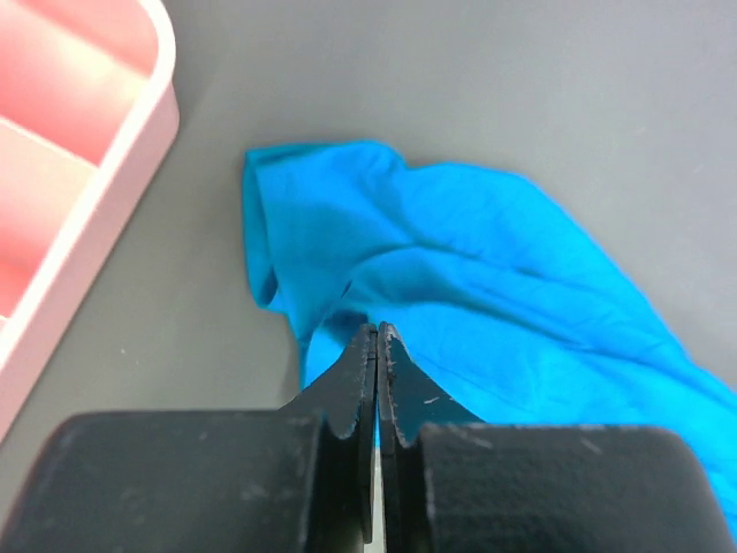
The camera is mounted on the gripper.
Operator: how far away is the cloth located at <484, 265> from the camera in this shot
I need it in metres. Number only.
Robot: 0.262
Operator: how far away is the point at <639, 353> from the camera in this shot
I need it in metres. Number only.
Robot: 0.276
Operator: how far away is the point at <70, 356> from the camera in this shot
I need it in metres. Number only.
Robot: 0.223
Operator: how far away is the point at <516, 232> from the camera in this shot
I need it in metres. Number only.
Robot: 0.275
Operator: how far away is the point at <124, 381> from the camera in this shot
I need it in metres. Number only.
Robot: 0.231
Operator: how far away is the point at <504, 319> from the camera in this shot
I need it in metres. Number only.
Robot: 0.253
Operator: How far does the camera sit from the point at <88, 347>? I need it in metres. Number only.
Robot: 0.225
